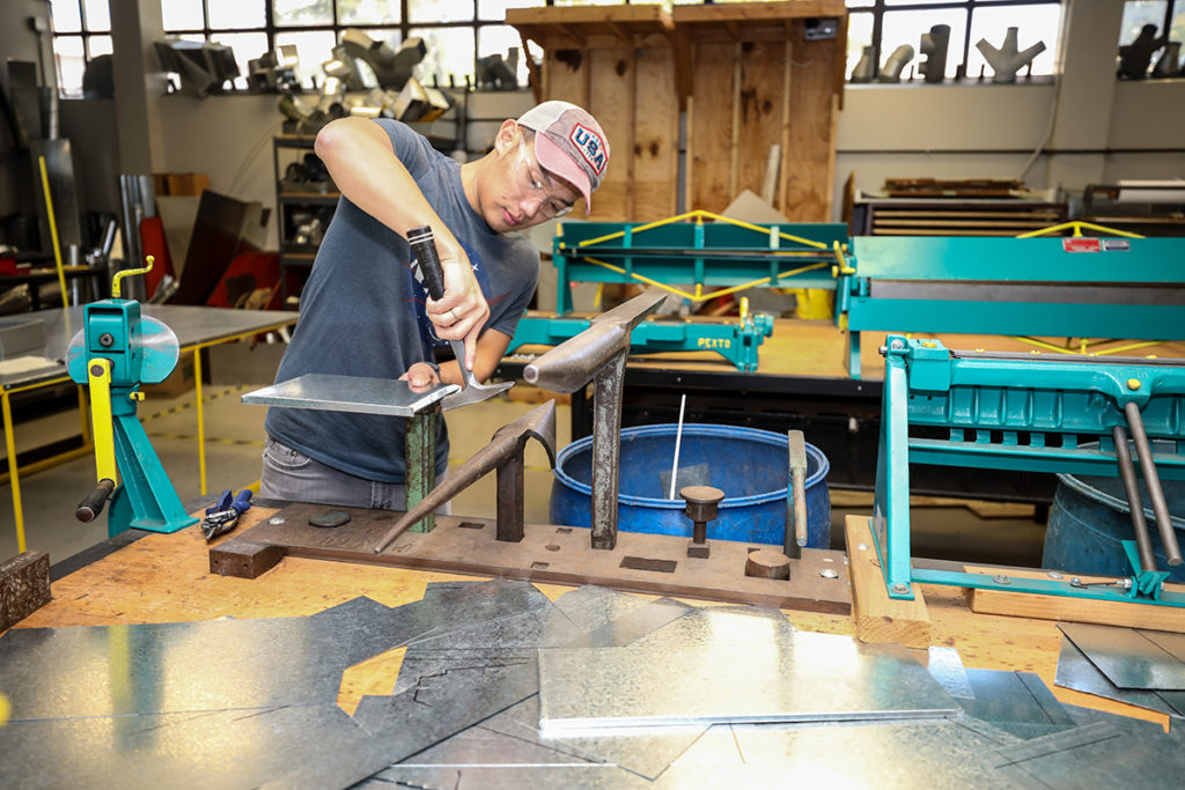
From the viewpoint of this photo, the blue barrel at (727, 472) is 2.4 m away.
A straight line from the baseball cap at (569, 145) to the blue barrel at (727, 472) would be 0.9 m long.
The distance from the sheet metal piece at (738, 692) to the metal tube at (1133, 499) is 0.7 m.
